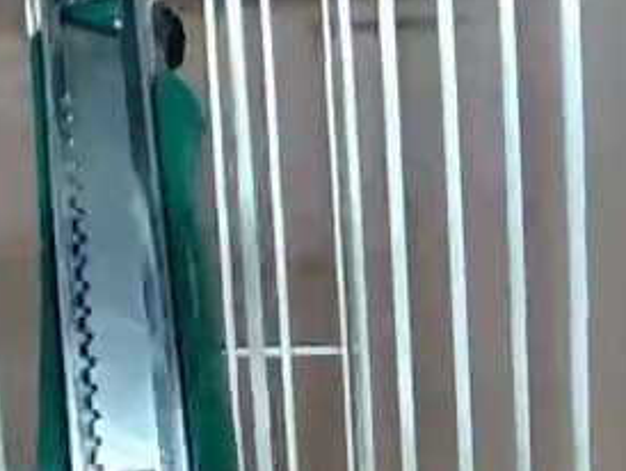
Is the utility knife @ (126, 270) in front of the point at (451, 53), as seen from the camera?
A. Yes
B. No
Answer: A
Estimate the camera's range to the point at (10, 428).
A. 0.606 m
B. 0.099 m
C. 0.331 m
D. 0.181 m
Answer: C
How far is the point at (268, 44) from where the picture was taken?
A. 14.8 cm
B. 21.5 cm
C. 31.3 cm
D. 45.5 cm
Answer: C
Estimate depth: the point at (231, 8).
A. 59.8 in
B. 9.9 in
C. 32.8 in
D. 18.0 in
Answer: B
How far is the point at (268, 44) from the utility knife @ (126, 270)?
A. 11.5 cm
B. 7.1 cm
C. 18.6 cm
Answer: C
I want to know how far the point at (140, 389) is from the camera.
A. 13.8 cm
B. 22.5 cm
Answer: A
